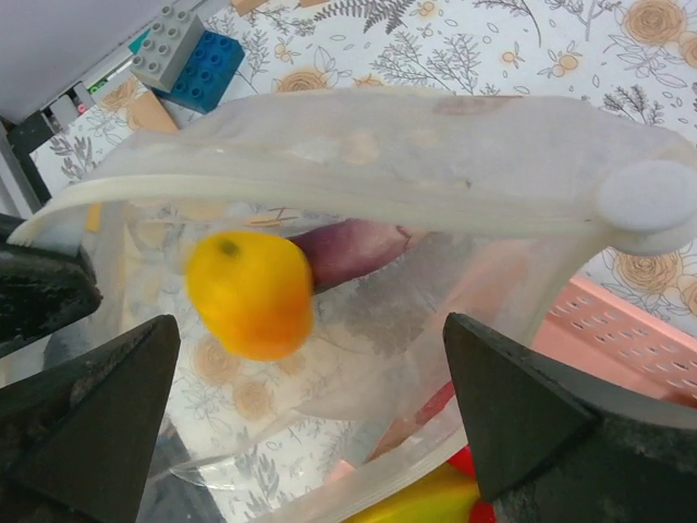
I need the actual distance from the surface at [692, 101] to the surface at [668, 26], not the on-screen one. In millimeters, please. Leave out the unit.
61
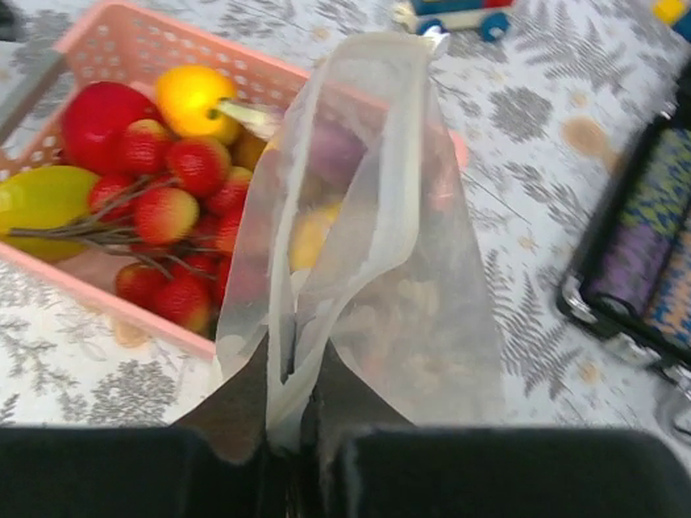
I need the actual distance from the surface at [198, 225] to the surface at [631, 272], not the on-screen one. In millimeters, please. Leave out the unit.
302
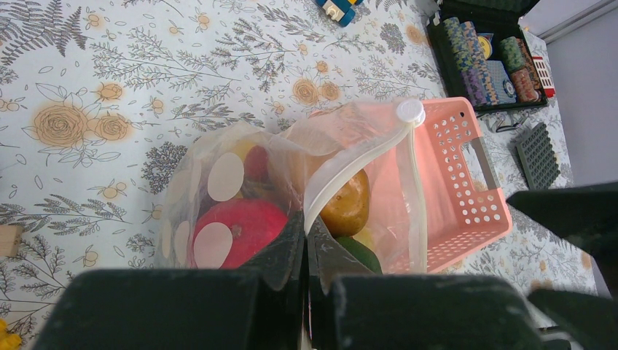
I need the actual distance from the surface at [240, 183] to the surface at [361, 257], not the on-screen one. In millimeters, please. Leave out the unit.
93
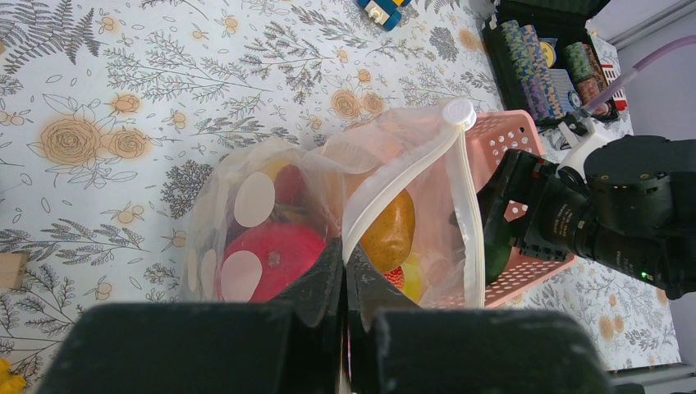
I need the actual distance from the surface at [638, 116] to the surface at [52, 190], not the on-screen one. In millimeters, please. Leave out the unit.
1074
